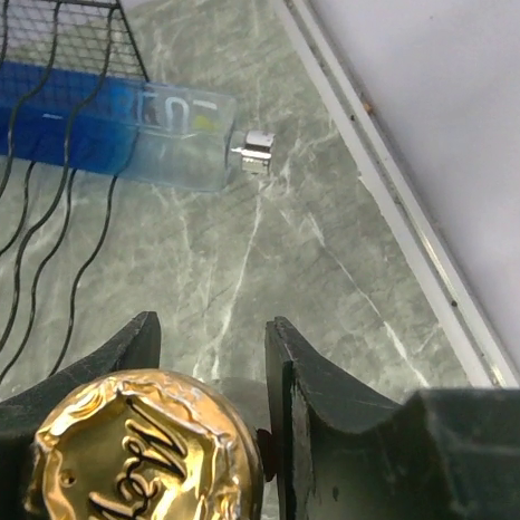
If the robot picked up the silver cap at [254, 151], it would carry it to the gold-capped bottle at [146, 456] by moving it to the left in the frame.
the depth move for the silver cap at [254, 151] to reach the gold-capped bottle at [146, 456], relative to the camera, is closer
the on-screen vertical direction for getting the silver cap at [254, 151] to the gold-capped bottle at [146, 456] is down
